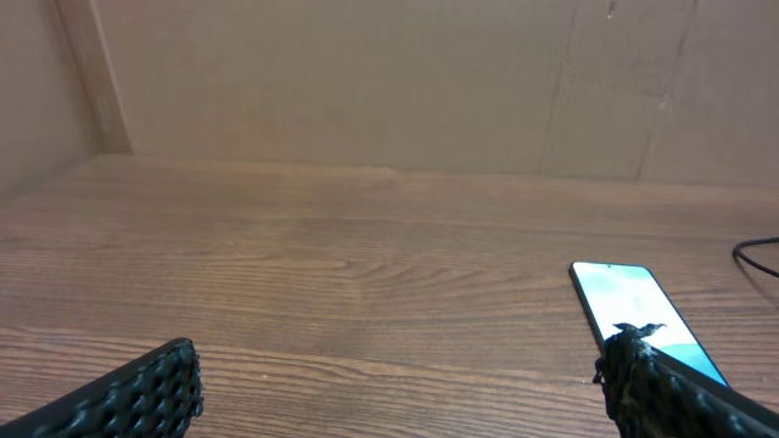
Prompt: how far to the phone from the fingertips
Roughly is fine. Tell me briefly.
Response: Estimated at 0.34 meters.

